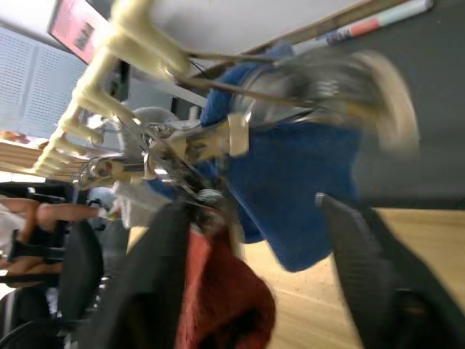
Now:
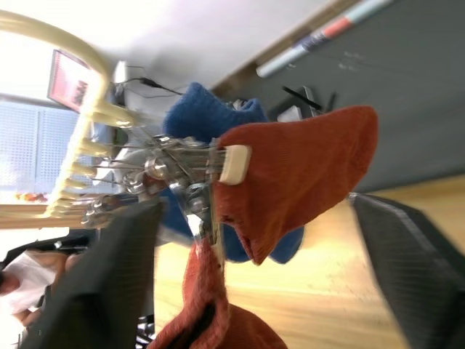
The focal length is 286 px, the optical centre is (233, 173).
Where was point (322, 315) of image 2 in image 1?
[307, 319]
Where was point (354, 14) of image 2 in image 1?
[386, 18]
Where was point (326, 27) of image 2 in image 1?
[355, 26]
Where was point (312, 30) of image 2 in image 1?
[340, 26]
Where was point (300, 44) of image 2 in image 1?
[324, 37]
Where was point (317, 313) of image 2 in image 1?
[301, 315]
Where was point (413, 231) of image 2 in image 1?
on the gripper
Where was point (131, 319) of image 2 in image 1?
on the gripper
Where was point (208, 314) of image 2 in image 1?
moved
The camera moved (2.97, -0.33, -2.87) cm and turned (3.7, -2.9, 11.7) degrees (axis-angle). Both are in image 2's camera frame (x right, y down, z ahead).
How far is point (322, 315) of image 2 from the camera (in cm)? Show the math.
Same point in image 1: (307, 319)
Lens distortion: small
Without the rotation = (307, 319) rotated by (-3.7, 2.9, -11.7) degrees = (357, 325)
Parallax in x = 357 - 322 = 35 px
Pixels from centre = 357 - 233 = 124 px
Depth = (focal length * move right - pixels from centre * move ahead) / parallax = (286 * 2.97 - 124 * (-2.87)) / 35 = (849.42 - (-355.88)) / 35 = 1205.3 / 35 = 34.4 cm
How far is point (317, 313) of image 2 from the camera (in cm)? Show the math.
Same point in image 1: (301, 315)
Lens distortion: small
Without the rotation = (301, 315) rotated by (-3.7, 2.9, -11.7) degrees = (350, 322)
Parallax in x = 350 - 317 = 33 px
Pixels from centre = 350 - 233 = 117 px
Depth = (focal length * move right - pixels from centre * move ahead) / parallax = (286 * 2.97 - 117 * (-2.87)) / 33 = (849.42 - (-335.79)) / 33 = 1185.21 / 33 = 35.9 cm
